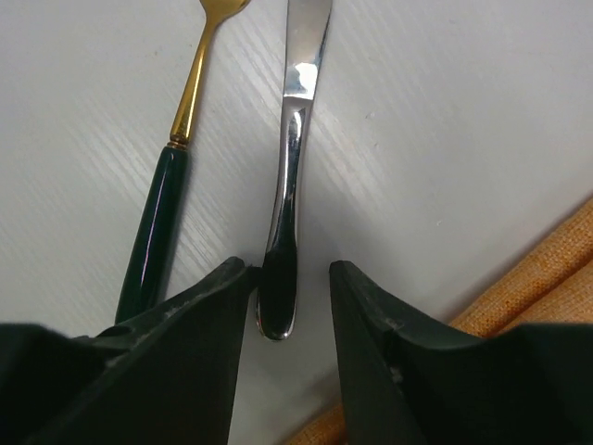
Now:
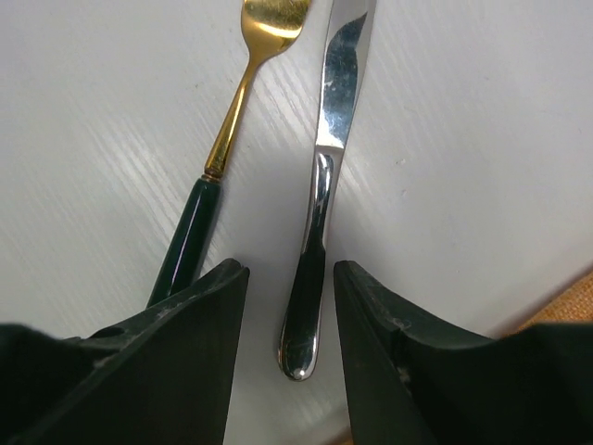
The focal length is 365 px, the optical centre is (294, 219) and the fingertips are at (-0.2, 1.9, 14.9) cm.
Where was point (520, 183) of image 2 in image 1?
[495, 127]
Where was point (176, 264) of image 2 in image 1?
[149, 235]
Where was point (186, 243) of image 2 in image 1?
[157, 214]
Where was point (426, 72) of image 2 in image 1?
[389, 20]
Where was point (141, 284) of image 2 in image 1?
[118, 260]
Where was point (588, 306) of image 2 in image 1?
[572, 247]
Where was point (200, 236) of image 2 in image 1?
[171, 207]
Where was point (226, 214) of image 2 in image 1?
[197, 183]
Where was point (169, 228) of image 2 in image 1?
[140, 201]
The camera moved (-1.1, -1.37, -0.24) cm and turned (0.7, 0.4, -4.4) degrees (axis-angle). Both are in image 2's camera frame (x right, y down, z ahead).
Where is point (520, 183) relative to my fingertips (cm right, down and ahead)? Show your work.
In image 1: (495, 127)
Lens distortion: small
Without the rotation = (495, 127) rotated by (-0.7, -0.4, 4.4) degrees = (497, 148)
Parallax in y = 148 - 183 = -35 px
Pixels from centre = 148 - 219 = -71 px
Depth = (focal length · move down - pixels from centre · move ahead) / parallax = (365 · (-1.37) - (-71) · (-0.24)) / (-35) = (-500.05 - 17.04) / (-35) = -517.09 / (-35) = 14.8 cm
Right of the camera = (x - centre x) · depth / focal length = (520 - 294) · 14.8 / 365 = 9.2 cm
Down from the camera = (y - centre y) · depth / focal length = (183 - 219) · 14.8 / 365 = -1.5 cm
From the fingertips = (right, down, depth) - fingertips = (9.2, -1.5, 14.8) - (-0.2, 1.9, 14.9) = (9.4, -3.4, -0.1) cm
Between the fingers? no
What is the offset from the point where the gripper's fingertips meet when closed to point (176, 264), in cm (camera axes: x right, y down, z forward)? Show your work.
In image 1: (149, 235)
Lens distortion: small
Without the rotation = (149, 235) rotated by (-0.7, -0.4, 4.4) degrees = (145, 228)
Parallax in y = 228 - 264 = -36 px
Pixels from centre = 228 - 219 = 9 px
Depth = (focal length · move down - pixels from centre · move ahead) / parallax = (365 · (-1.37) - 9 · (-0.24)) / (-36) = (-500.05 - (-2.16)) / (-36) = -497.89 / (-36) = 13.8 cm
Right of the camera = (x - centre x) · depth / focal length = (176 - 294) · 13.8 / 365 = -4.5 cm
Down from the camera = (y - centre y) · depth / focal length = (264 - 219) · 13.8 / 365 = 1.7 cm
From the fingertips = (right, down, depth) - fingertips = (-4.5, 1.7, 13.8) - (-0.2, 1.9, 14.9) = (-4.3, -0.2, -1.1) cm
Between the fingers? maybe
